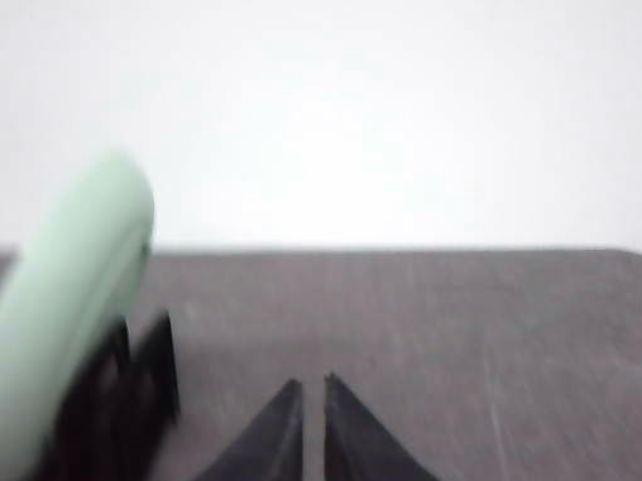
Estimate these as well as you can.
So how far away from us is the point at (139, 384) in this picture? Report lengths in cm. 32.5 cm or so.
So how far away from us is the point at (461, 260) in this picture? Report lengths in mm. Looks like 714 mm.
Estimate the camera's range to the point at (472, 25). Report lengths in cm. It's 67.8 cm away.
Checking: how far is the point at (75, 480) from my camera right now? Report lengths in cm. The depth is 29.8 cm.
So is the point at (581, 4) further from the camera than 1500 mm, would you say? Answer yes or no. no
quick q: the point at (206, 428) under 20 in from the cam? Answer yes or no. yes
